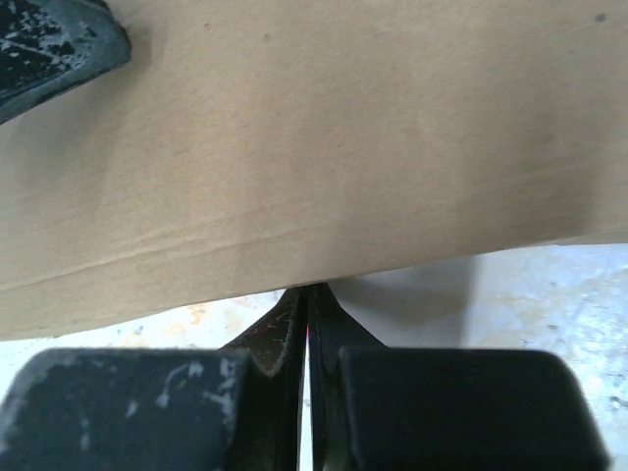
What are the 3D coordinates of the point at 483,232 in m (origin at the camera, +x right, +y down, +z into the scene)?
(0.034, -0.001, 0.076)

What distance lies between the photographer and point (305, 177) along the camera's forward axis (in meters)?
0.09

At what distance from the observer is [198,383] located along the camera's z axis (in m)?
0.03

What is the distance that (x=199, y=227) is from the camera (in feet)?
0.33

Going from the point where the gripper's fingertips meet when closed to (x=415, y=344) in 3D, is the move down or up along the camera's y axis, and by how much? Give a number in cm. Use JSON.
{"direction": "down", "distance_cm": 1.8}

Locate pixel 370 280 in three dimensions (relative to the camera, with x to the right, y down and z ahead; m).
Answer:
(0.021, 0.016, 0.145)

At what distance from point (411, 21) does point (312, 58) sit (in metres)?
0.02

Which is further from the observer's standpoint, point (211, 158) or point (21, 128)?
point (21, 128)

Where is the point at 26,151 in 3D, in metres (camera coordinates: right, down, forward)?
(-0.096, -0.029, 0.127)

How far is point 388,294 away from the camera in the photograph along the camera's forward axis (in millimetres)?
142

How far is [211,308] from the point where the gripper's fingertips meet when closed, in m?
0.05

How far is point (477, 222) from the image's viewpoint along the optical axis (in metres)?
0.08

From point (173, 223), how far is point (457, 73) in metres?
0.08

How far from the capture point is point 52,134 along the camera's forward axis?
0.400 feet

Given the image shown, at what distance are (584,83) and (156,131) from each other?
0.10m

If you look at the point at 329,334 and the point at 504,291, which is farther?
the point at 504,291

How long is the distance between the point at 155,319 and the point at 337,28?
157 millimetres

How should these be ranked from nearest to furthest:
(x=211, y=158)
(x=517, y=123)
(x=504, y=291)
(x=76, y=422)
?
(x=76, y=422)
(x=517, y=123)
(x=211, y=158)
(x=504, y=291)

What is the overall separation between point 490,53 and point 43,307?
0.483ft

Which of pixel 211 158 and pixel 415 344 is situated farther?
pixel 415 344

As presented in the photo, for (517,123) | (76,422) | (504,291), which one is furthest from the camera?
(504,291)

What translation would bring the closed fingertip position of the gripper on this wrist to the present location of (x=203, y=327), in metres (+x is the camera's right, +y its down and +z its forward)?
(-0.047, 0.021, 0.027)

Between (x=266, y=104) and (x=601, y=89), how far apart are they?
69mm

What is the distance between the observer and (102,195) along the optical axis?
113 millimetres

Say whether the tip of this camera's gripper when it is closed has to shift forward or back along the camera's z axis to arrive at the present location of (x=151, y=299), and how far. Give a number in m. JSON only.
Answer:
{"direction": "back", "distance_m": 0.041}

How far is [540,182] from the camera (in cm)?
7.3

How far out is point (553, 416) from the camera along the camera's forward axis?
3.1 centimetres
